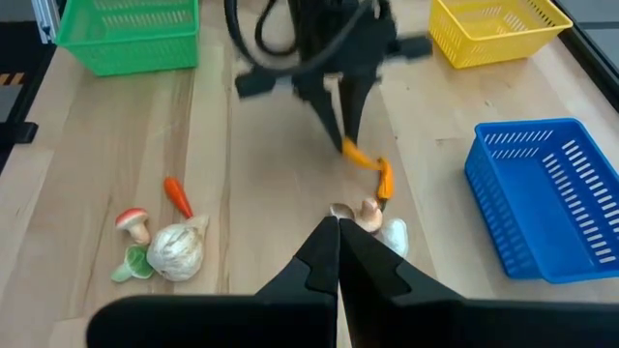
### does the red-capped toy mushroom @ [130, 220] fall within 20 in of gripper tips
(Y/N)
Y

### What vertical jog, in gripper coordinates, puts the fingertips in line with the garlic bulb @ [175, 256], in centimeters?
Move 8.9 cm down.

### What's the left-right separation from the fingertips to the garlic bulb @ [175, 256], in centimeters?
Approximately 11.6 cm left.

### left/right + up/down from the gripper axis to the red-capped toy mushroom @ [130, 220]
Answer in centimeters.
It's 17.0 cm left and 7.8 cm down.

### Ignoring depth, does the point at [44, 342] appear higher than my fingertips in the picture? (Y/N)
N.

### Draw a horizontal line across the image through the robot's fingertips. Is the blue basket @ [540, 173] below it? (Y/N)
N.

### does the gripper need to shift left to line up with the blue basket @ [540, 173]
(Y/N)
N

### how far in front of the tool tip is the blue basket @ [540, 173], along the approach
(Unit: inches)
8.9 in ahead.

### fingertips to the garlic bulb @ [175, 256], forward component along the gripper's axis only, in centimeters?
Approximately 10.9 cm.

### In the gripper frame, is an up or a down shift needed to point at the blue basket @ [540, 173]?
It's down in the gripper's frame.

